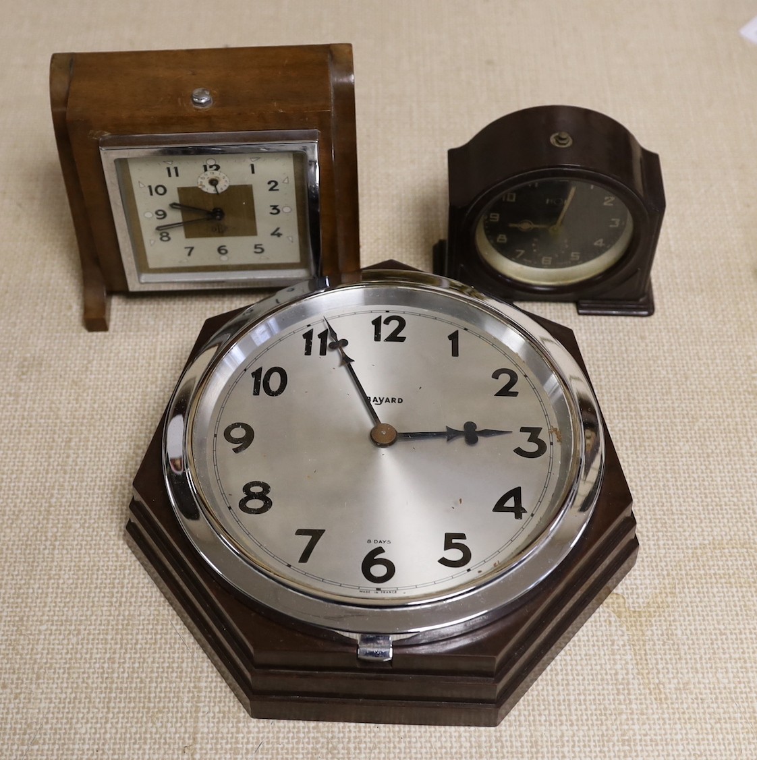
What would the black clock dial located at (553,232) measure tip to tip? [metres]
about 0.098 m

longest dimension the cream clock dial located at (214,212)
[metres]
about 0.124 m

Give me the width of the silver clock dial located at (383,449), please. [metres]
about 0.230 m

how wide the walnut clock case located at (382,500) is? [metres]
about 0.272 m

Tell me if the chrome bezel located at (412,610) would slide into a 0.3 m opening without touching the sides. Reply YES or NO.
YES

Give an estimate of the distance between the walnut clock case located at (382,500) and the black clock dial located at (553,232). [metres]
about 0.230 m

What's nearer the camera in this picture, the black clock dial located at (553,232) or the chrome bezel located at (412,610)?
the chrome bezel

